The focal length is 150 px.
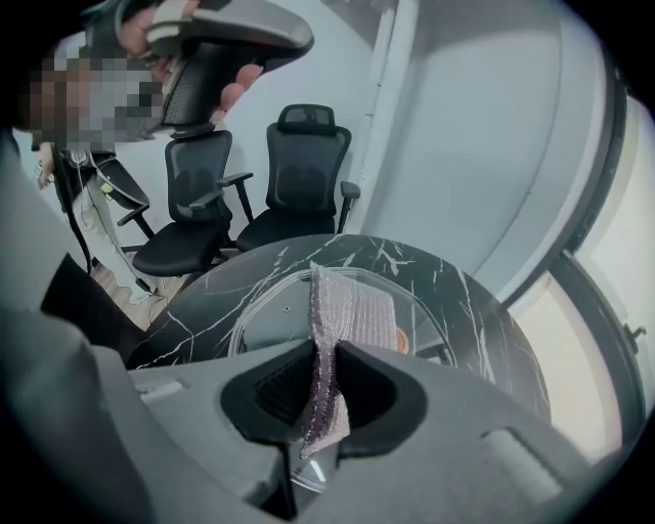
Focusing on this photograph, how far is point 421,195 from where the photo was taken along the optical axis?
23.93 inches

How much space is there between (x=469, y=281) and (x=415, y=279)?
19.3 cm

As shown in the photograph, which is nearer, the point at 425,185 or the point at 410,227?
the point at 425,185

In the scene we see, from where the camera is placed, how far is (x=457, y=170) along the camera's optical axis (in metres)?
0.405

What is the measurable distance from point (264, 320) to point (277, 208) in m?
0.987

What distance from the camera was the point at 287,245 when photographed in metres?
0.340

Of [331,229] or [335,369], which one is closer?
[335,369]

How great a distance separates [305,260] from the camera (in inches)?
12.19

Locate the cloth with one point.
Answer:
(347, 308)

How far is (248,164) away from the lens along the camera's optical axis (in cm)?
89.8

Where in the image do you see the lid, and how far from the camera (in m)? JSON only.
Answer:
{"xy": [270, 308], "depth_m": 0.217}

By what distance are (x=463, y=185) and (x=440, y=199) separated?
0.110 meters

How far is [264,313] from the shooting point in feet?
0.688

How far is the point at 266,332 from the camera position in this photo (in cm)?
18.9

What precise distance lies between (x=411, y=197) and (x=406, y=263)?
0.506 metres

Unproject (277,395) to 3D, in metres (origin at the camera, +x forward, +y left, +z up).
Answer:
(0.060, 0.025, -0.066)

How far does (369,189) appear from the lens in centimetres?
69.0

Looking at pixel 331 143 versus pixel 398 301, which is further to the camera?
pixel 331 143

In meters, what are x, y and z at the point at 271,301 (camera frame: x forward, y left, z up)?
(0.227, 0.089, -0.060)
